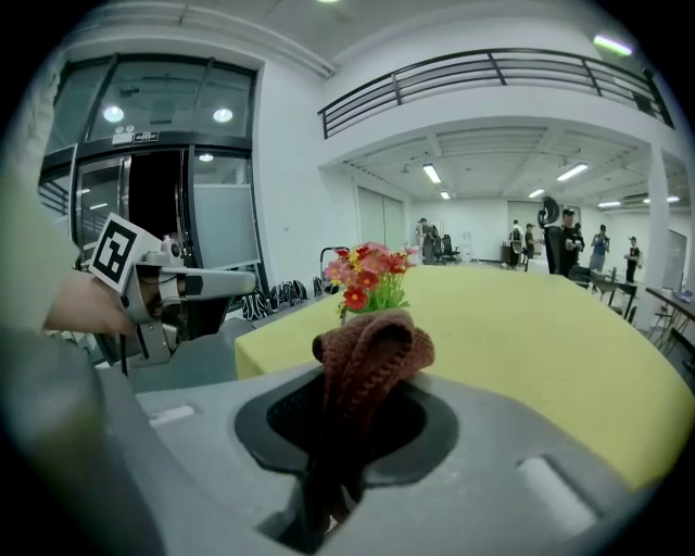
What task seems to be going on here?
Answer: Someone seems to be using a hand-held gripper to pick up or move a brown cloth at a table.
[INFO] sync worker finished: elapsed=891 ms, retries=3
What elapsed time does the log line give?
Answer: The log line gives an elapsed time of 891 ms.
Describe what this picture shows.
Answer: A fisheye view of a large white room shows a gripper with a folded brown cloth in front of a yellow-covered table with red and pink flowers, with several people in the background.
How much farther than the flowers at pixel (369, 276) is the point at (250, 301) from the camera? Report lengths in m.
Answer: 1.79 m.
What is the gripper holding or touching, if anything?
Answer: A folded brown cloth
